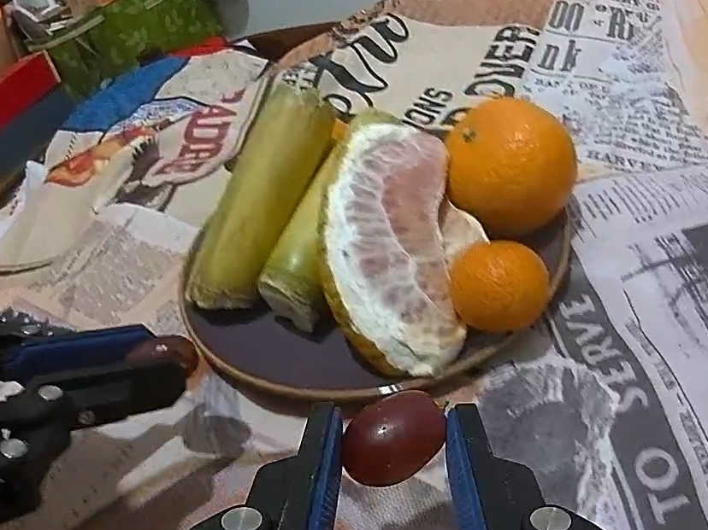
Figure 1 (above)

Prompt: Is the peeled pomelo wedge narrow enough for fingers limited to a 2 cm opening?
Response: No

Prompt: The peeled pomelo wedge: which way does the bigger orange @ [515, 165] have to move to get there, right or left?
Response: Left

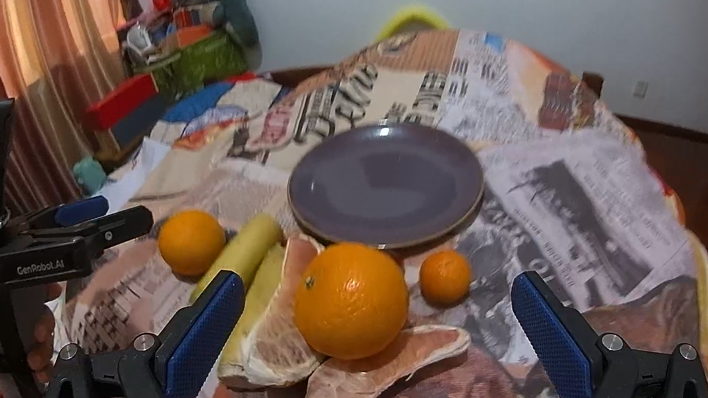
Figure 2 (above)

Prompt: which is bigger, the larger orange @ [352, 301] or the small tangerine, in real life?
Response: The larger orange

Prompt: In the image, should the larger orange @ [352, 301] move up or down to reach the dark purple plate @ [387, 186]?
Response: Up

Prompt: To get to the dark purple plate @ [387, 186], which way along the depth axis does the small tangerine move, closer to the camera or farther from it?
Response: Farther

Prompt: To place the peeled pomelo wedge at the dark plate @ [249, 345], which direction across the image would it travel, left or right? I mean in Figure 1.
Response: Left

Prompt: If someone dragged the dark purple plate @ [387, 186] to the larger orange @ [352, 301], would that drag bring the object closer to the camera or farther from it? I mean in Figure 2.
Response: Closer

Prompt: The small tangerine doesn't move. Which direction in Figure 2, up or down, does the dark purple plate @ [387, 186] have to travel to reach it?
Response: Down

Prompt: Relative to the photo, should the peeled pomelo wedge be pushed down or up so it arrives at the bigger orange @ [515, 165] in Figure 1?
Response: Up

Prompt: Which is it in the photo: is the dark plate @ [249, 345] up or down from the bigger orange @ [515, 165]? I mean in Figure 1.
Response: Down

